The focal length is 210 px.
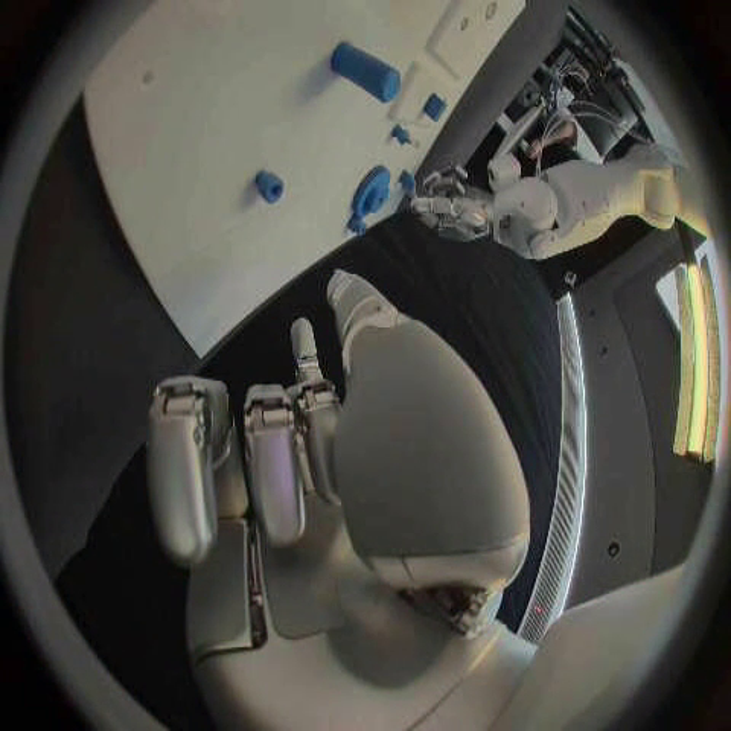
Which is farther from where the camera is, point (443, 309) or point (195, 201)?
point (443, 309)

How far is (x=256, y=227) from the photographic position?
130 mm

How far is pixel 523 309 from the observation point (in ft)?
4.10

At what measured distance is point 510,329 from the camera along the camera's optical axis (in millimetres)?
1123

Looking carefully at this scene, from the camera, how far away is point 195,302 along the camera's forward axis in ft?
0.41

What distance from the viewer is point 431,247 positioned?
1.00 m

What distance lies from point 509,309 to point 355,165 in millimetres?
1438

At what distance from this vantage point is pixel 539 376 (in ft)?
3.75

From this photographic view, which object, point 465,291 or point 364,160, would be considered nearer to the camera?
point 364,160

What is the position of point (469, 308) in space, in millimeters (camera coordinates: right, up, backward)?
(595, 249, -1008)

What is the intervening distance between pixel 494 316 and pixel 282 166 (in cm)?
131.3

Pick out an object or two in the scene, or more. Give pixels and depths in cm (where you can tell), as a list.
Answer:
- black table (108, 349)
- white task board (229, 139)
- blue gear (370, 194): 22.1 cm
- blue cylinder (366, 72)

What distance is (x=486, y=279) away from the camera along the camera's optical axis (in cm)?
114.4

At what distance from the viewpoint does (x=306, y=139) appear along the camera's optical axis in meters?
0.10

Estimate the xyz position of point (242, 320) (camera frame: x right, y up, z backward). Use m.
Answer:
(-0.133, 0.041, -0.210)

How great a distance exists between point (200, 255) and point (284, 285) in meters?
0.14

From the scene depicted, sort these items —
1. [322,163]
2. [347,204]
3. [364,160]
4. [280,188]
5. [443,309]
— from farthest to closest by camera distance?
[443,309], [347,204], [364,160], [322,163], [280,188]

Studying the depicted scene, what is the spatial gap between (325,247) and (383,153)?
122 millimetres
